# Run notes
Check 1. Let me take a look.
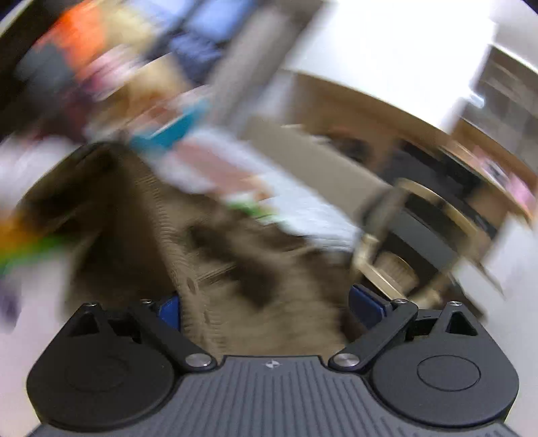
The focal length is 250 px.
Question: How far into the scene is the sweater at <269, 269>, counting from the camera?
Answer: Approximately 30.9 cm.

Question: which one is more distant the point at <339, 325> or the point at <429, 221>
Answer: The point at <429, 221>.

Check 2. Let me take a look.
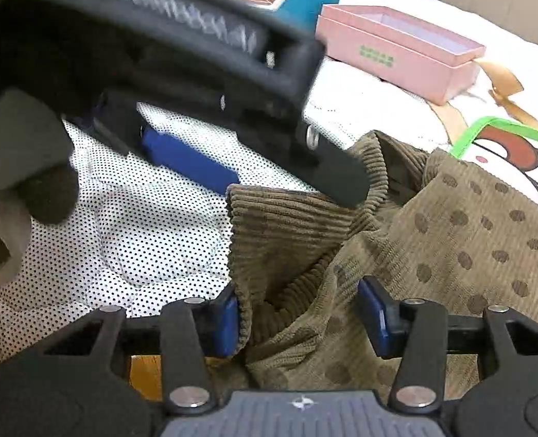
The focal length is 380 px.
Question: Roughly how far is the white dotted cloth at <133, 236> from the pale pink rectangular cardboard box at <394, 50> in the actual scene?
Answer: Approximately 38.0 cm.

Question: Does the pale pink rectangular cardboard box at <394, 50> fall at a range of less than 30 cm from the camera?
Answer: No.

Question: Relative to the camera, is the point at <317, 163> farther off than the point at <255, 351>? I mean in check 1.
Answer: Yes.

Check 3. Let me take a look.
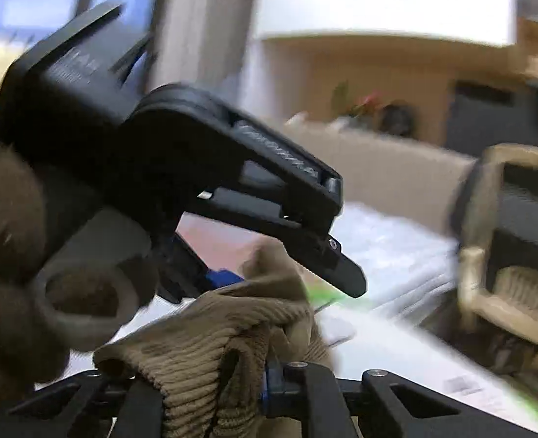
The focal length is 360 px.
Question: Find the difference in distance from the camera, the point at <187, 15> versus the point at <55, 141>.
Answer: Approximately 235.3 cm.

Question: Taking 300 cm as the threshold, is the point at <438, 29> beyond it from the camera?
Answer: No.

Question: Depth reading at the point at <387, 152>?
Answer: Approximately 151.0 cm.

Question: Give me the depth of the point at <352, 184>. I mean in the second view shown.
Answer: Approximately 13.8 cm.

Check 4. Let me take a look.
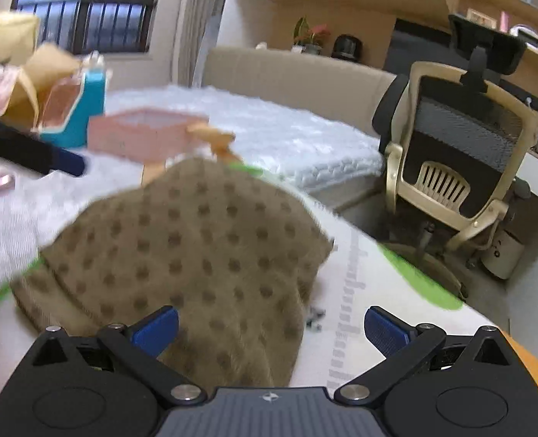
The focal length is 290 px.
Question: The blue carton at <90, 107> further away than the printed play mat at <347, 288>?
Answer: Yes.

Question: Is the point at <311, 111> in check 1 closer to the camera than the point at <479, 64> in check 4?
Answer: No.

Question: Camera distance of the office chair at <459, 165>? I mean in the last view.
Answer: Approximately 80.8 cm.

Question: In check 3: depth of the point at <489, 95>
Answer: Approximately 155.4 cm.

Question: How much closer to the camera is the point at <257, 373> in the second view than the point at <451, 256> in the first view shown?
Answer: 75.5 cm.

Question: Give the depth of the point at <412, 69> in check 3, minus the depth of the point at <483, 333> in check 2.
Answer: 178.7 cm.

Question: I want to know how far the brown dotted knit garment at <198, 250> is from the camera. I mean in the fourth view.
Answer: Approximately 19.9 cm.

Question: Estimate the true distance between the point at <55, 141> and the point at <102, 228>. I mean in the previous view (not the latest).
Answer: Approximately 4.3 cm.

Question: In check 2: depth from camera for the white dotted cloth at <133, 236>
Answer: Approximately 21.3 cm.

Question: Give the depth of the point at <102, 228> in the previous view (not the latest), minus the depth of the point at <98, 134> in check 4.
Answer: -34.7 cm.

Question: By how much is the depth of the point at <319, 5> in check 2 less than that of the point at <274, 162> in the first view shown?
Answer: 140.4 cm.

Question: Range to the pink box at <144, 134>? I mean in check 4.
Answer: Approximately 45.8 cm.

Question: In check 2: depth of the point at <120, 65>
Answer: Approximately 9.5 cm.

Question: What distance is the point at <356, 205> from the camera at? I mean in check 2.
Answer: Approximately 14.1 cm.

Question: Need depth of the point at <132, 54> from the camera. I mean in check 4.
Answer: Approximately 204.8 cm.

